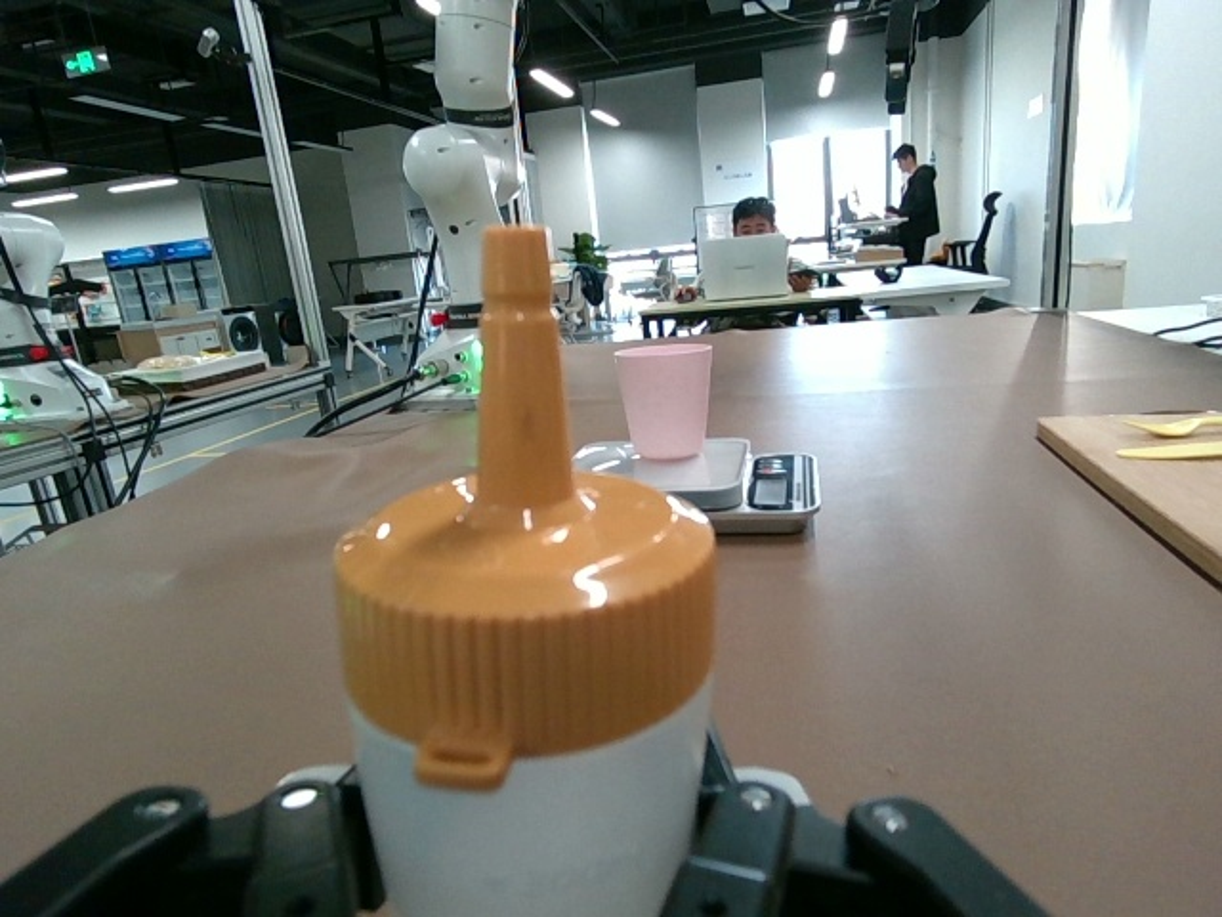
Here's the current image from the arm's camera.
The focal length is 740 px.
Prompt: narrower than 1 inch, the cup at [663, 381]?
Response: no

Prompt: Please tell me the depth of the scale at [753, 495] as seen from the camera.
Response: About 20.9 inches from the camera.

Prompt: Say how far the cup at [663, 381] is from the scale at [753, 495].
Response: Around 4.2 inches, point to point.

